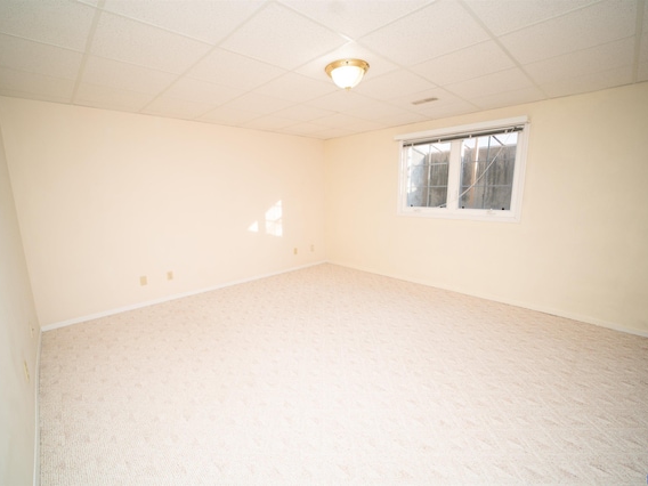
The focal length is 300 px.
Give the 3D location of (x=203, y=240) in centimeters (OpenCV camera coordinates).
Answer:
(-171, -4, 420)

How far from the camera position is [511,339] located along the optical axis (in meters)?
2.89

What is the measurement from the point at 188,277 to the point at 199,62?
2847mm

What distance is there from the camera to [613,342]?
2.83m

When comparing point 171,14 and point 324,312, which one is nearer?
point 171,14

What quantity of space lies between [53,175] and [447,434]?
4146 millimetres

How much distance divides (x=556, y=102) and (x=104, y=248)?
5.21 metres

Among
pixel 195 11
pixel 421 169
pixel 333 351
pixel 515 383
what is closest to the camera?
pixel 195 11

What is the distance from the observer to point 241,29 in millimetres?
1711

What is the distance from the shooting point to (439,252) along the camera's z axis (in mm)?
4326

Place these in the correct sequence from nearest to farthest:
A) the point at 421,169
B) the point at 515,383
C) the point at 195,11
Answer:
the point at 195,11 → the point at 515,383 → the point at 421,169

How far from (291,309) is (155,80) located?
104 inches

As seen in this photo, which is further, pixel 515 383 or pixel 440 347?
pixel 440 347

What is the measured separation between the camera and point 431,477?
5.11 ft

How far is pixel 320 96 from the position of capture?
117 inches

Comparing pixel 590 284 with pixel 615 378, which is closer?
pixel 615 378

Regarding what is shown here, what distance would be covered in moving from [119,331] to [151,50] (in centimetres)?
264

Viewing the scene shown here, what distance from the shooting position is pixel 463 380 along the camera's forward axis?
7.55 ft

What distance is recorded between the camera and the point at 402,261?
4.77m

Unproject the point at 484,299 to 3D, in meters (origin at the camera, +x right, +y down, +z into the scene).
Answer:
(2.05, 0.73, 3.91)

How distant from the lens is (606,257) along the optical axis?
3112 mm

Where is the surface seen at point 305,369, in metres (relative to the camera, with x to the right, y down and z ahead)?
(-0.16, 1.03, 2.44)

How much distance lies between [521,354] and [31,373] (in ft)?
12.5
